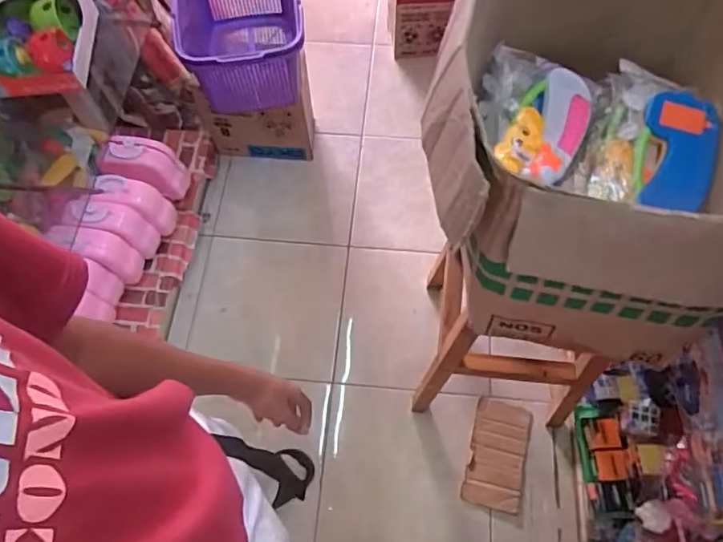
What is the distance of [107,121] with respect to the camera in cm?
166.3

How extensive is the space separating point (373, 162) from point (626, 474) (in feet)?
3.395

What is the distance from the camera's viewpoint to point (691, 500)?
102.5cm

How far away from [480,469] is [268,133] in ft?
3.463

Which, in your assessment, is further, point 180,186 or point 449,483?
point 180,186

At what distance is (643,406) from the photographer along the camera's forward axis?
3.675 ft

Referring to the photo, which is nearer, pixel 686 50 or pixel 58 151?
pixel 686 50

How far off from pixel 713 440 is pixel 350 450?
817mm

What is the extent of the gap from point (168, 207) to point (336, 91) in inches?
27.20

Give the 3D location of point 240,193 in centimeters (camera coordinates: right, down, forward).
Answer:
(-35.4, -22.6, 165.0)

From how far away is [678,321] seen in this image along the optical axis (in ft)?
2.049

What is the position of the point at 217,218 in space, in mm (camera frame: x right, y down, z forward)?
(-413, -151, 1624)

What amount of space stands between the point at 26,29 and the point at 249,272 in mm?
752

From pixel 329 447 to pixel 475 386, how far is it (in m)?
0.387

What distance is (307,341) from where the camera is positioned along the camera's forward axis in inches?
58.94

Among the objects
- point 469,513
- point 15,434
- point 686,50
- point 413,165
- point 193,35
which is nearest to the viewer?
point 15,434

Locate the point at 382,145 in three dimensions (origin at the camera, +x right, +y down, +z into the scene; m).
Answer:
(0.063, -0.378, 1.702)

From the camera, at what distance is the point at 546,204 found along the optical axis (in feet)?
1.693

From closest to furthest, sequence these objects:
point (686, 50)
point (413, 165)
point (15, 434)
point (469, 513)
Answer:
point (15, 434)
point (686, 50)
point (469, 513)
point (413, 165)

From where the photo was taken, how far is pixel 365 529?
1286mm

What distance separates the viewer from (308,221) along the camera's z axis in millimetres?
1622

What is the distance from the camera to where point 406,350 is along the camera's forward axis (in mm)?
1451

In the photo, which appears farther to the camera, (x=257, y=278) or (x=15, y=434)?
(x=257, y=278)
